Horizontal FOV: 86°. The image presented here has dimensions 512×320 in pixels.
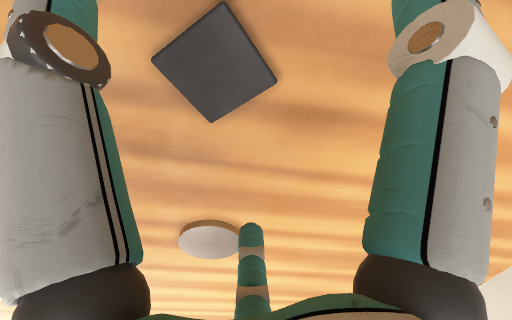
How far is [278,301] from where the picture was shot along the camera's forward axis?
44.7cm

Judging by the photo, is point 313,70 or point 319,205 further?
point 319,205

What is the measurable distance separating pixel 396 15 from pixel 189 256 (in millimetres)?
331

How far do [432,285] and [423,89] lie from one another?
0.111 ft

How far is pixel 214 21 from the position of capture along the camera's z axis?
5.97 inches

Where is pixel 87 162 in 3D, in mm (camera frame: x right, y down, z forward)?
(-29, 0, 47)

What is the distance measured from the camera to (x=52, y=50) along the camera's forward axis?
0.170ft

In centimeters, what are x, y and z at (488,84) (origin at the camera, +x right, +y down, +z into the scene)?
(4.1, -1.3, 4.9)

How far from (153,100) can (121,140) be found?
0.157ft

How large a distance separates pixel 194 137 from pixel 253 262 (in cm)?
10.3

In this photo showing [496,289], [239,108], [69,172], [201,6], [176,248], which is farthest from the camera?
[496,289]

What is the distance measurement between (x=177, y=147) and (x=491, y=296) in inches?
27.93

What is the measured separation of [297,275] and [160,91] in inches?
12.34

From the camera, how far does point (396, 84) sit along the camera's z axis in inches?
2.30

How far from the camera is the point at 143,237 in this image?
1.000ft

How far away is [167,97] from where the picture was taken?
188 mm

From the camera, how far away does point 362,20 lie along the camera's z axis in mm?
159

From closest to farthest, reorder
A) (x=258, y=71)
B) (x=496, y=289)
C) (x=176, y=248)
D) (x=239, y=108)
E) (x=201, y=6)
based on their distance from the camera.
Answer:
(x=201, y=6)
(x=258, y=71)
(x=239, y=108)
(x=176, y=248)
(x=496, y=289)

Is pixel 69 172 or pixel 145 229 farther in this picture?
pixel 145 229

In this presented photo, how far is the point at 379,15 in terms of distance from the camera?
0.16m

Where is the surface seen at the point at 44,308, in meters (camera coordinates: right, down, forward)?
(-0.028, 0.020, 0.037)

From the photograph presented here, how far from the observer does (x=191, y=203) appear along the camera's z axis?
0.877ft

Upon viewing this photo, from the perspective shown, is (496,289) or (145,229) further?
(496,289)
